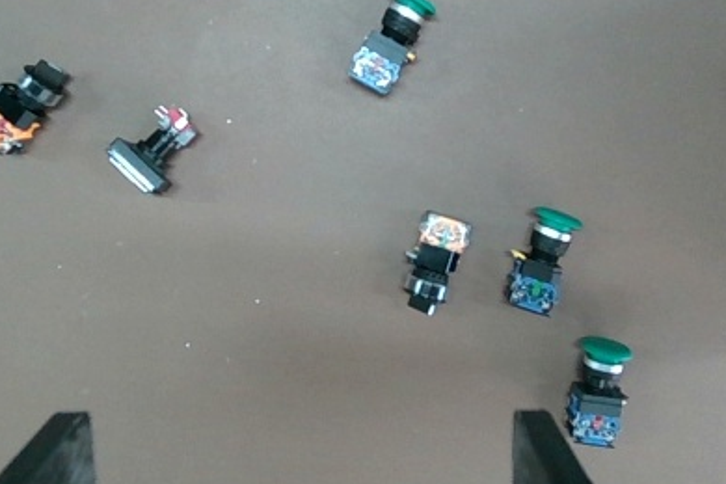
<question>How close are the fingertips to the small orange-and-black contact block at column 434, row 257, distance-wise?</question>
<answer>15.5 inches</answer>
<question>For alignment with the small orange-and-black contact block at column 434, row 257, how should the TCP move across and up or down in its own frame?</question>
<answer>right 3.1 inches, down 1.9 inches</answer>
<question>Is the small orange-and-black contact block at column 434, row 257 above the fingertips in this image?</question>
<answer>yes</answer>
